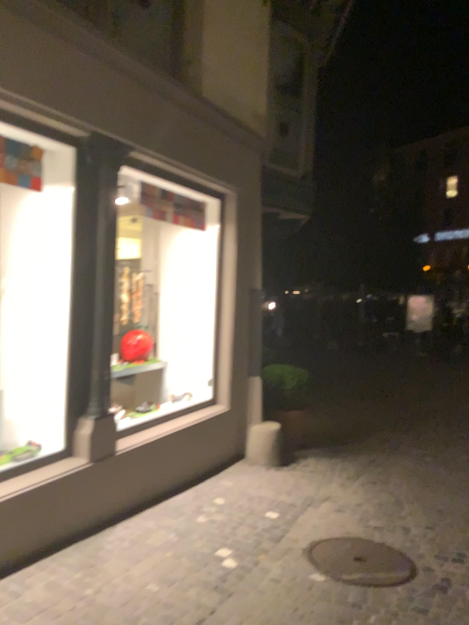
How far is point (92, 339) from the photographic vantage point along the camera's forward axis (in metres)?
3.68

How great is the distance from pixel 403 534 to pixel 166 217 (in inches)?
131

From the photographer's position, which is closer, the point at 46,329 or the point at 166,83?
the point at 46,329

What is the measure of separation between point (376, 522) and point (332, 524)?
1.23ft

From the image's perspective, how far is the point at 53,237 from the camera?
358 centimetres

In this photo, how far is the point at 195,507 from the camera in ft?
14.1

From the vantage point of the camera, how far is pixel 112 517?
3912mm

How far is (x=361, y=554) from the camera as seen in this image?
141 inches

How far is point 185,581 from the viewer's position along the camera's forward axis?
10.2ft

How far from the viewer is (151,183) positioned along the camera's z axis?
4363mm

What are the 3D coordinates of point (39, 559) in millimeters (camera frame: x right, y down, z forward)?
(-1238, 1615, 3262)

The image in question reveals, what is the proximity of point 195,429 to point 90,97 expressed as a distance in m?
3.06

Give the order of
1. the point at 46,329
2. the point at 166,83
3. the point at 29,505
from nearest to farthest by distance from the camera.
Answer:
the point at 29,505, the point at 46,329, the point at 166,83

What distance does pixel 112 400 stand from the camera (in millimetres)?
4895

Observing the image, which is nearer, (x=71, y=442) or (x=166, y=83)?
(x=71, y=442)

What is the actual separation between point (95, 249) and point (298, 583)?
8.48 feet

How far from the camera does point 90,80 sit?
3469mm

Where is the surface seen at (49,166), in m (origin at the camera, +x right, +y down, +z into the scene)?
(-1.28, -0.97, 3.56)

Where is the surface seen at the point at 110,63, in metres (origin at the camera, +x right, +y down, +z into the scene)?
(-0.87, -1.71, 3.61)

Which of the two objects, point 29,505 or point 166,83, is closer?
point 29,505

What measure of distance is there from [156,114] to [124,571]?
336cm

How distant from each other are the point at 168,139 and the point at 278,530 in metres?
3.29

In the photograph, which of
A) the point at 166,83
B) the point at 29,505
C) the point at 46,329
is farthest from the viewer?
the point at 166,83
